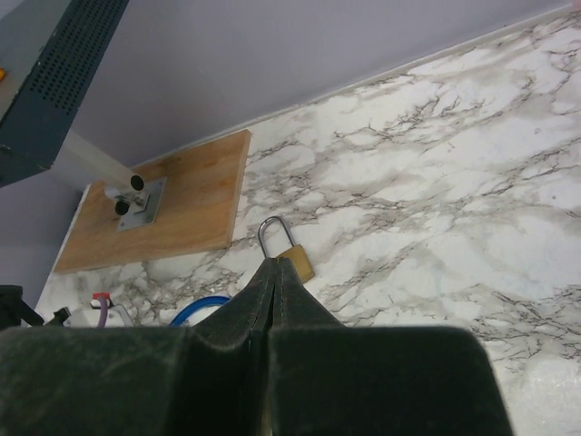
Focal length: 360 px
Operator: Estimate depth: the spot at pixel (556,381). Use mm.
Robot: 280 millimetres
Operator: Estimate depth: the spot at pixel (407,265). Use mm.
Robot: 383 millimetres
Operator: Estimate depth: the spot at pixel (462,23). Use mm.
Robot: 480 millimetres
Operator: Estimate depth: the spot at pixel (455,105). Use mm.
Robot: 451 millimetres
Operator: Estimate depth: the spot at pixel (457,250). Use mm.
Robot: 366 millimetres
Operator: Estimate depth: the spot at pixel (102,69). Use mm.
Robot: 574 millimetres
Operator: Estimate the camera's range to the spot at pixel (563,222). Use mm.
Robot: 330 millimetres
